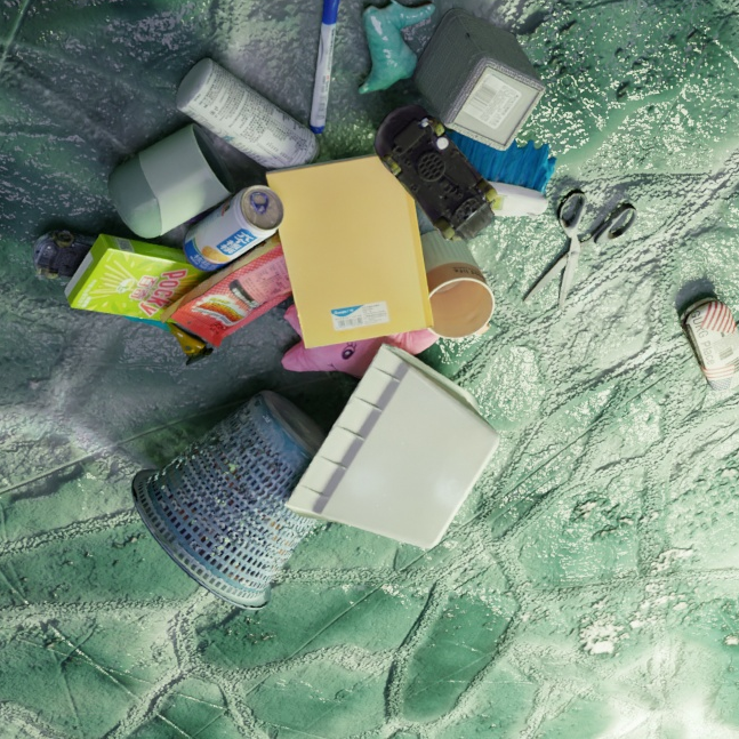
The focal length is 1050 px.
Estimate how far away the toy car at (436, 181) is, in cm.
103.9
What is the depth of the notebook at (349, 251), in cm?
109.8
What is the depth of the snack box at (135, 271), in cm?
112.9
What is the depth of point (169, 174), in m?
1.034
